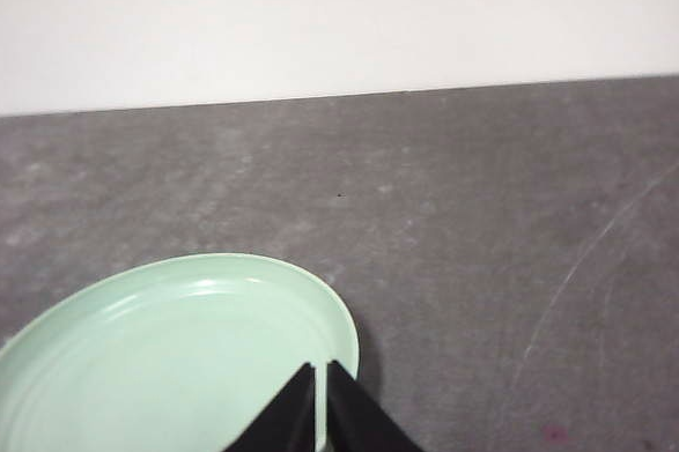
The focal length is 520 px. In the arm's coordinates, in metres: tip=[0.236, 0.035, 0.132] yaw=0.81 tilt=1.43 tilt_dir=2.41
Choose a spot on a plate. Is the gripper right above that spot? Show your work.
Plate: at (147, 394)
Where the gripper would land: below the picture
Offset right in the picture ≈ -0.113 m
Offset up in the picture ≈ 0.116 m
Picture right, in the arm's axes = (cos(yaw), sin(yaw)) = (cos(0.81), sin(0.81)) = (0.689, 0.724)
Picture up, in the arm's axes = (-sin(yaw), cos(yaw)) = (-0.724, 0.689)
Move = offset right × picture right + offset up × picture up = -0.113 × (0.689, 0.724) + 0.116 × (-0.724, 0.689) = (-0.162, -0.002) m
New position = tip + move = (0.236, 0.035) + (-0.162, -0.002) = (0.074, 0.033) m
Distance to move = √((-0.162)² + (-0.002)²) = 0.162 m
Lined up (within 0.02 m)? 0.162 ≥ 0.02, so no
